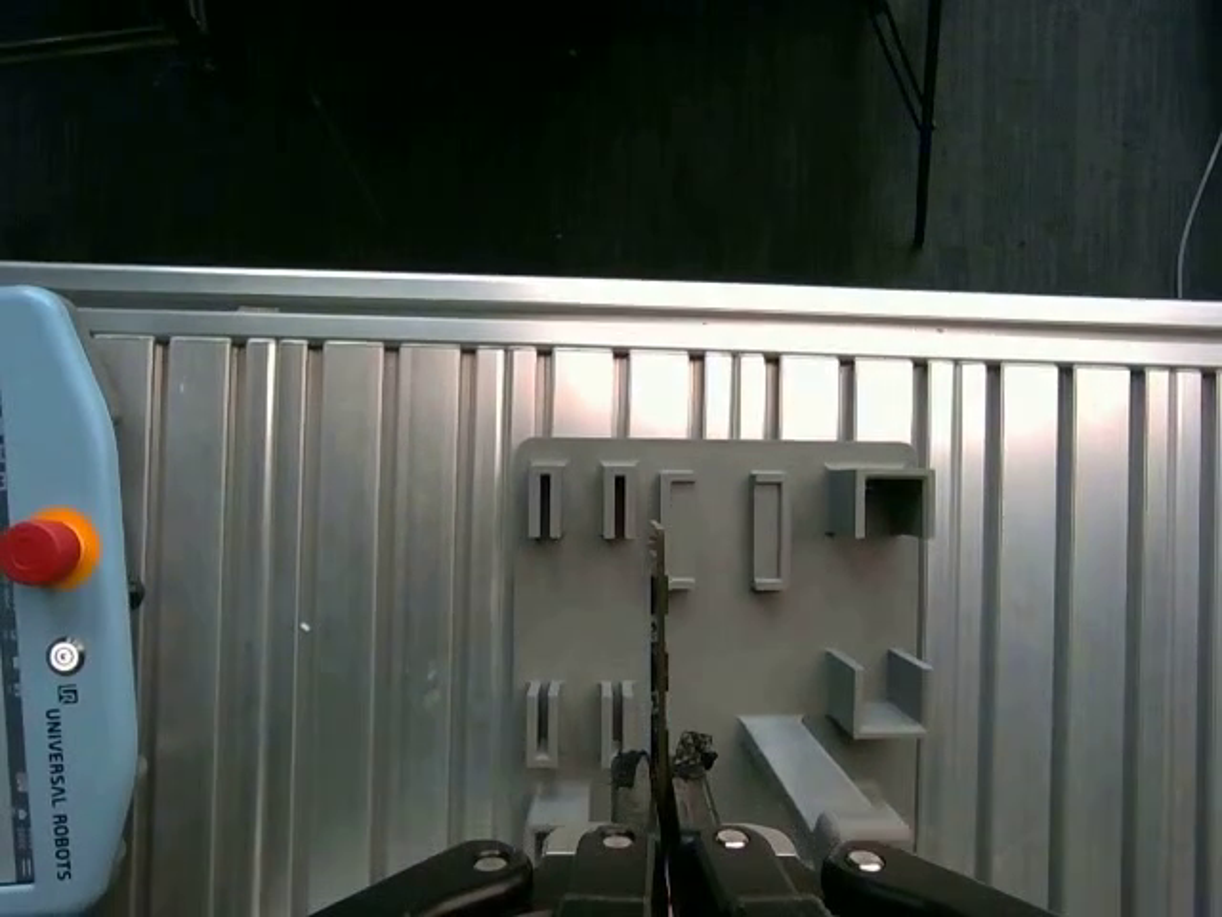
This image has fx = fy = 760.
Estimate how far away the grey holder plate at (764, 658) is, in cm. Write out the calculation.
True size ≈ 20.7 cm
Opposite edges: (514, 636), (917, 642)
Size in pixels = √((917 - 514)² + (642 - 636)²) = 403 px
Distance = focal length · true size / size in pixels = 760 · 20.7 / 403 = 39.0 cm
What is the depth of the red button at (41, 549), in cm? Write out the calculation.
True size ≈ 2.8 cm
Opposite edges: (41, 520), (41, 585)
Size in pixels = 585 - 520 = 65 px
Distance = focal length · true size / size in pixels = 760 · 2.8 / 65 = 32.7 cm
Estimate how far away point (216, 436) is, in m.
0.383
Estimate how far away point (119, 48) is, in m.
1.120
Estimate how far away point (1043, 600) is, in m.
0.396
